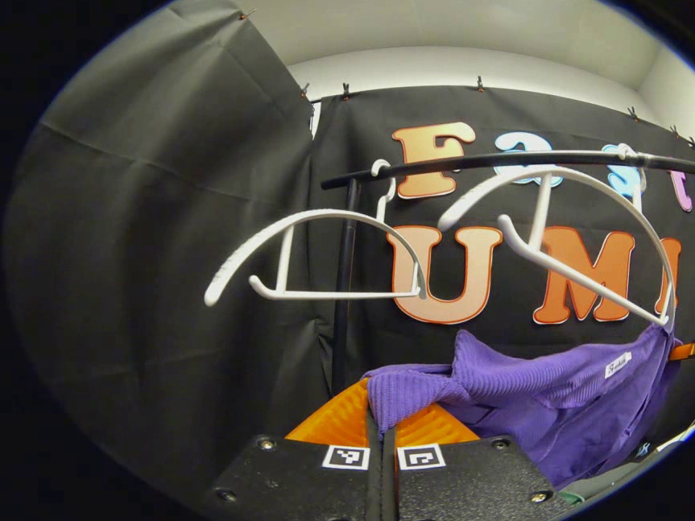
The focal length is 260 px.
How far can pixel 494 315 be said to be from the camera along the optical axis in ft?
2.030

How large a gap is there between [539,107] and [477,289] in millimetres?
824

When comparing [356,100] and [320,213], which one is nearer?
[320,213]

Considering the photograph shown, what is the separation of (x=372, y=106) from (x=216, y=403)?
46.54 inches

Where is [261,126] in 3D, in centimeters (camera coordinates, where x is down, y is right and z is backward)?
(-43.4, -26.5, -62.4)

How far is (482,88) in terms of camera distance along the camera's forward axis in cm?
68.6

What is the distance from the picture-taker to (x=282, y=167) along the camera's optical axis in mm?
743

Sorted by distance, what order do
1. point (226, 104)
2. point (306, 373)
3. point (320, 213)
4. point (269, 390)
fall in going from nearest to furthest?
point (320, 213) < point (226, 104) < point (269, 390) < point (306, 373)

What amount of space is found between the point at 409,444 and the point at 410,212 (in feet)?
2.444

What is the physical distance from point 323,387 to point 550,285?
0.797 meters

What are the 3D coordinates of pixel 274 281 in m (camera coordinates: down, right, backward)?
(0.064, -0.200, -0.678)

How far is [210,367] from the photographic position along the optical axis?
43.5 cm

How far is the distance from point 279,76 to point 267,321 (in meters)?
0.903

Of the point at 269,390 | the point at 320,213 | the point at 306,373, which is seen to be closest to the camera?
the point at 320,213

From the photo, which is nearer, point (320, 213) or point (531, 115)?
point (320, 213)

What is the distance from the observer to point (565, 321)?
52.2 cm

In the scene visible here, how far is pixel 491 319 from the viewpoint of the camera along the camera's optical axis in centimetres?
62.3

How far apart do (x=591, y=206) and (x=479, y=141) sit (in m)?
0.444

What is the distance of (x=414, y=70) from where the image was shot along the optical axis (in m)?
0.800

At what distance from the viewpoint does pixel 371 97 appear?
859 millimetres

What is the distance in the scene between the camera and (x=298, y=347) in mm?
740

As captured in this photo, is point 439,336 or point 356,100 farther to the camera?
point 356,100

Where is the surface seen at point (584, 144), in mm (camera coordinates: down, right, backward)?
(-462, 794, -509)
